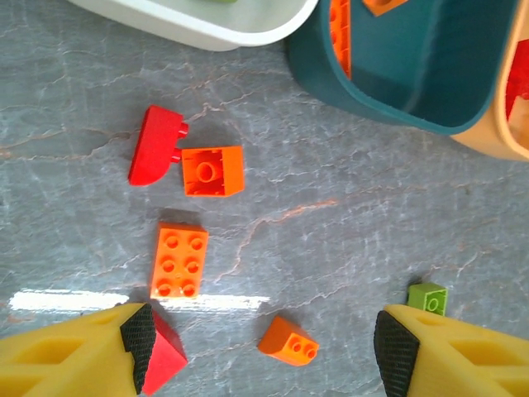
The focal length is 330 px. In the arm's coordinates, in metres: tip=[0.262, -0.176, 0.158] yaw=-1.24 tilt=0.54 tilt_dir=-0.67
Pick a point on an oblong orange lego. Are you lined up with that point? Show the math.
Oblong orange lego: pixel (178, 261)
Going straight down, the gripper lands at: (173, 222)
Offset right in the picture ≈ 0.000 m
Offset up in the picture ≈ -0.025 m
Picture right, in the arm's axes = (cos(yaw), sin(yaw)) = (cos(-1.24), sin(-1.24)) = (0.325, -0.946)
Picture up, in the arm's axes = (-sin(yaw), cos(yaw)) = (0.946, 0.325)
Move = offset right × picture right + offset up × picture up = 0.000 × (0.325, -0.946) + (-0.025) × (0.946, 0.325) = (-0.024, -0.008) m
Target = tip + move = (0.262, -0.176) + (-0.024, -0.008) = (0.238, -0.184) m
Length of the move = √((-0.024)² + (-0.008)²) = 0.025 m
Lined up (within 0.02 m)? 0.025 ≥ 0.02, so no
